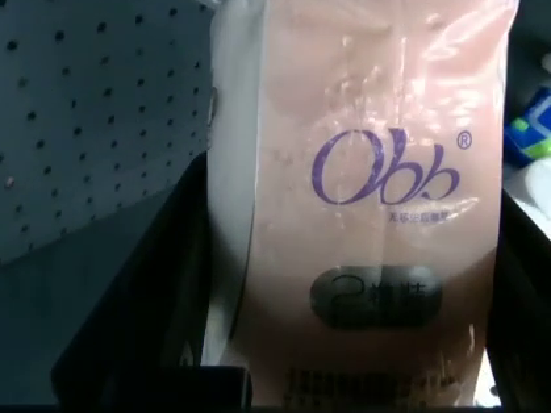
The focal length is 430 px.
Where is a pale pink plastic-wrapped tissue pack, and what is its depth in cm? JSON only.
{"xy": [360, 24], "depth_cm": 8.5}
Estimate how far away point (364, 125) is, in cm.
8.7
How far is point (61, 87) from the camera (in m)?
0.277
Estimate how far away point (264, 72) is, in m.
0.087
